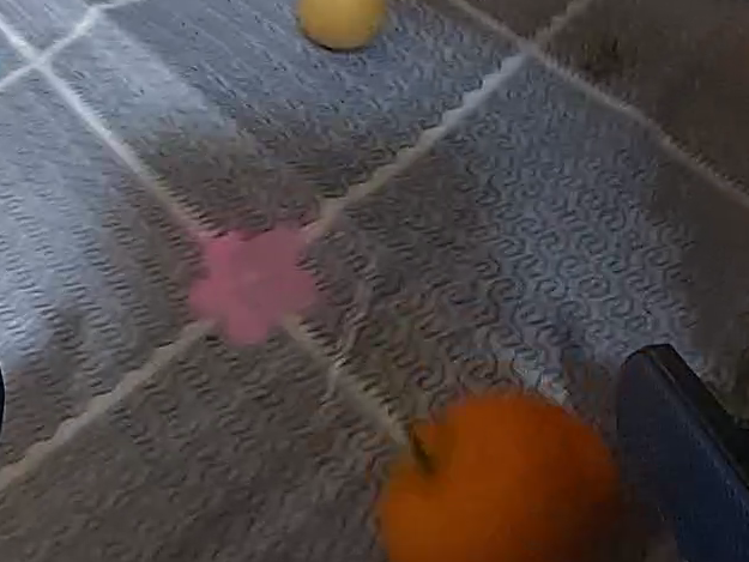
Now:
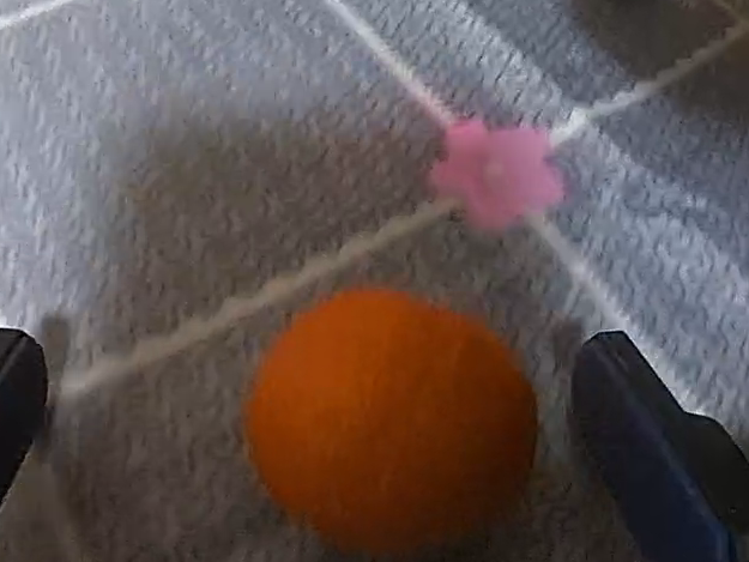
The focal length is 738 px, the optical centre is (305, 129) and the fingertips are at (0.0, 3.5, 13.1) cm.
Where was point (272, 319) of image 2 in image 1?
[68, 456]
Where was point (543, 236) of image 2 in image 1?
[298, 341]
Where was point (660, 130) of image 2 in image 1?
[420, 200]
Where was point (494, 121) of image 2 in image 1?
[248, 230]
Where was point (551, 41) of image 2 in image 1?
[309, 126]
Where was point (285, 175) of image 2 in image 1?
[64, 321]
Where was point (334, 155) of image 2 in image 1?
[104, 293]
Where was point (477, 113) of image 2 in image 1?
[232, 225]
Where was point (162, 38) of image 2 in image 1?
out of view
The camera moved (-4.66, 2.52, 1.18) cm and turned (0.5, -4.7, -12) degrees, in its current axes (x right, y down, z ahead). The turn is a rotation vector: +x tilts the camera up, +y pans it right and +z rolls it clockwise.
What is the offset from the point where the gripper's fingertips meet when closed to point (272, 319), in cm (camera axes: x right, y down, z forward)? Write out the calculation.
Same point in image 1: (68, 456)
Lens distortion: too large to triangulate
Estimated depth ≈ 13.2 cm
Right of the camera = (x - centre x) · depth / focal length = (272 - 305) · 13.2 / 738 = -0.6 cm
Down from the camera = (y - centre y) · depth / focal length = (319 - 129) · 13.2 / 738 = 3.4 cm
From the fingertips = (right, down, depth) - fingertips = (-0.6, 3.4, 13.2) - (0.0, 3.5, 13.1) = (-0.6, -0.1, 0.1) cm
Is that point where the fingertips would close? yes
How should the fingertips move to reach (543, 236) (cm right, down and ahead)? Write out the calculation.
Same point in image 1: (298, 341)
Lens distortion: small
Corrected for the turn = (298, 341) rotated by (-0.5, 4.7, 12) degrees = (313, 348)
Shift in x = 313 - 543 = -230 px
Pixels from centre = 313 - 305 = 8 px
Depth = (focal length · move right - pixels from centre · move ahead) / shift = (738 · (-4.66) - 8 · 1.18) / (-230) = (-3439.08 - 9.44) / (-230) = -3448.52 / (-230) = 15.0 cm
Right of the camera ≈ 5.0 cm
Down from the camera ≈ 2.3 cm
From the fingertips = (right, down, depth) - fingertips = (5.0, 2.3, 15.0) - (0.0, 3.5, 13.1) = (5.0, -1.2, 1.9) cm
Is that point where the fingertips would close? no
